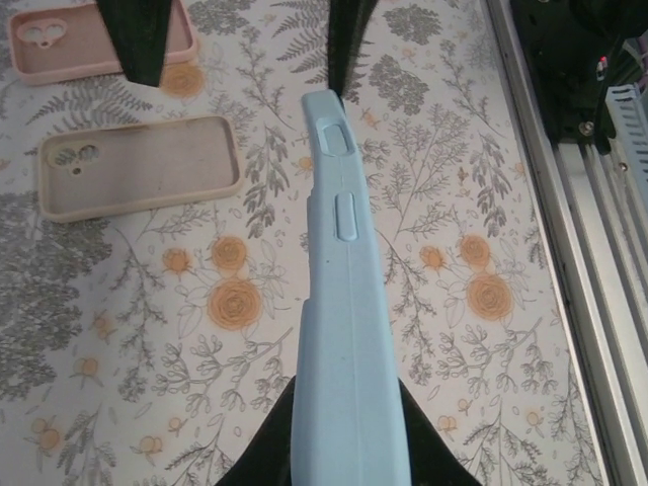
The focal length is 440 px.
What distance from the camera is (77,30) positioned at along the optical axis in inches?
15.99

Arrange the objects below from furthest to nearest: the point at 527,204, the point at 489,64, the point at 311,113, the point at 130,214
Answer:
the point at 489,64 > the point at 527,204 > the point at 130,214 > the point at 311,113

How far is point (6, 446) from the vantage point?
0.28 meters

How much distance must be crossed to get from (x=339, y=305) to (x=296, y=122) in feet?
1.14

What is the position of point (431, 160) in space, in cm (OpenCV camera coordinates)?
(9.9, -7.6, 39.9)

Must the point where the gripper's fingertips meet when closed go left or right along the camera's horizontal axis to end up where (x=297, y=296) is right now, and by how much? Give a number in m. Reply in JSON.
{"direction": "left", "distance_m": 0.025}

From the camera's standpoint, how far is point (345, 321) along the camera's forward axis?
0.231ft

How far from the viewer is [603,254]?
379 mm

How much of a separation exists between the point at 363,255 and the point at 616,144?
1.502 feet

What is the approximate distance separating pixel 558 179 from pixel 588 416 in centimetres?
20.9

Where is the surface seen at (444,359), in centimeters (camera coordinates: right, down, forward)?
(9.2, 8.9, 33.1)

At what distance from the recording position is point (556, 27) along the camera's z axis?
42.2cm

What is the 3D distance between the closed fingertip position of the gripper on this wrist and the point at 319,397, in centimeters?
3.5

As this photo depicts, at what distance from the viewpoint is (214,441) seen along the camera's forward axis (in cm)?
29.3

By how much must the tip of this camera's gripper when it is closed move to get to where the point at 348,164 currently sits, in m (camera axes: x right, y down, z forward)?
(0.001, -0.053, 0.008)

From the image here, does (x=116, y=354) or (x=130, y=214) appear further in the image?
(x=130, y=214)

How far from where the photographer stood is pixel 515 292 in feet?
1.18

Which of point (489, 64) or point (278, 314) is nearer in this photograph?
point (278, 314)

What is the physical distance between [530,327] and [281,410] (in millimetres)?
328

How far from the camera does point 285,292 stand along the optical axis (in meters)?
0.34

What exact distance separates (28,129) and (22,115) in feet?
0.05

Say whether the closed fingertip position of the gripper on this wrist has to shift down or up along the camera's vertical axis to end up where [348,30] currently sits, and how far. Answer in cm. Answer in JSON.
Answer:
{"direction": "up", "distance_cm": 10.6}

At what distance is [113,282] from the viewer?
12.81 inches

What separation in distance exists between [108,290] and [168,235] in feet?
0.19

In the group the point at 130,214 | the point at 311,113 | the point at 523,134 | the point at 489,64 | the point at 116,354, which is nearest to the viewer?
the point at 311,113

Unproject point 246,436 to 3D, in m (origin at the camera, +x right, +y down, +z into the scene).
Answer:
(-0.052, 0.131, 0.296)

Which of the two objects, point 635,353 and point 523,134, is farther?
point 523,134
